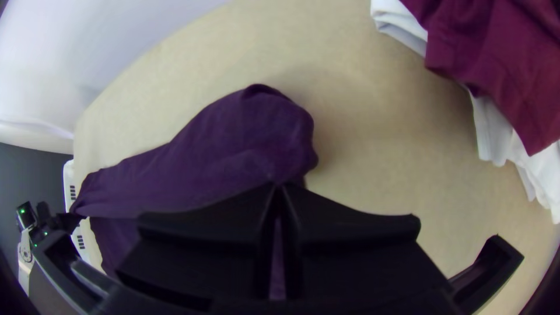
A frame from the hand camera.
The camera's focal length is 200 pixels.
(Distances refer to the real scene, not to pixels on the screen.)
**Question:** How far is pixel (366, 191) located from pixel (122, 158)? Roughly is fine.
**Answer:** 35 cm.

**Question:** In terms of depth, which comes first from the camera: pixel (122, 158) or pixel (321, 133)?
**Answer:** Pixel (321, 133).

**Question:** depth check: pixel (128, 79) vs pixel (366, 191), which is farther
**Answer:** Pixel (128, 79).

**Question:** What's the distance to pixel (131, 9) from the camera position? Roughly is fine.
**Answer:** 24 cm.

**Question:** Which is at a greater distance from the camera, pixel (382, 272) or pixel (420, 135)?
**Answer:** Pixel (420, 135).

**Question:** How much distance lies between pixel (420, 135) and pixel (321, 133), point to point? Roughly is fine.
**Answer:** 8 cm.

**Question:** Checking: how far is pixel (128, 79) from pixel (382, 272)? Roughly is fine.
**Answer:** 42 cm.

